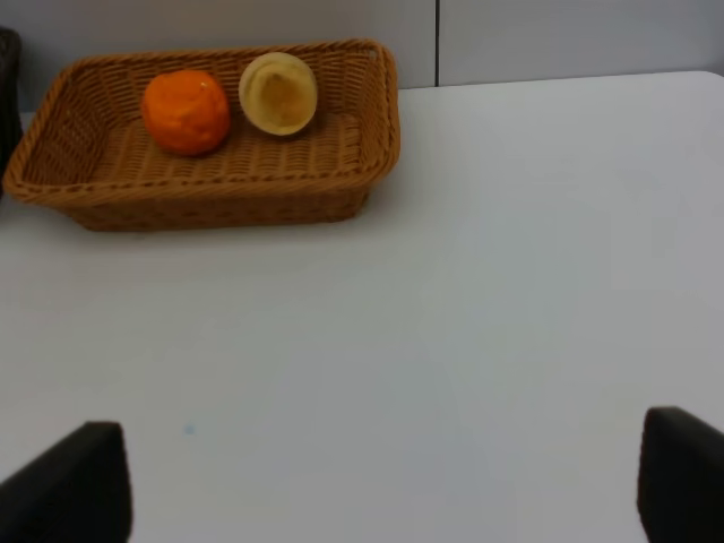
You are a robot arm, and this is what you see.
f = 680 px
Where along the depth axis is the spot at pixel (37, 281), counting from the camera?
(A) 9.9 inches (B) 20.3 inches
B
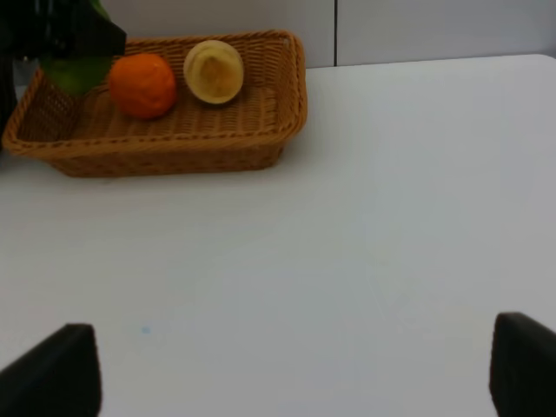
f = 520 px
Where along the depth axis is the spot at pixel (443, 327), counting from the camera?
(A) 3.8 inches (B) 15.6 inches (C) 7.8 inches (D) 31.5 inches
B
